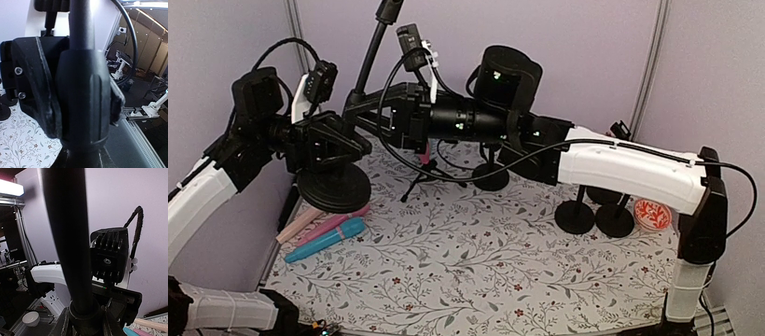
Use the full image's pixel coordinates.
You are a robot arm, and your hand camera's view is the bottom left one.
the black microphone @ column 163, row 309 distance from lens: 536 millimetres
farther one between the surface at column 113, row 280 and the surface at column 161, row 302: the surface at column 161, row 302
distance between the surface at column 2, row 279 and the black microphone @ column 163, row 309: 3205 millimetres
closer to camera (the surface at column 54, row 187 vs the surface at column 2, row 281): the surface at column 54, row 187
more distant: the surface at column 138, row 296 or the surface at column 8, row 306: the surface at column 8, row 306
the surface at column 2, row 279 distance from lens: 2479 millimetres
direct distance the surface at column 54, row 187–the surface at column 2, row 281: 3269 millimetres
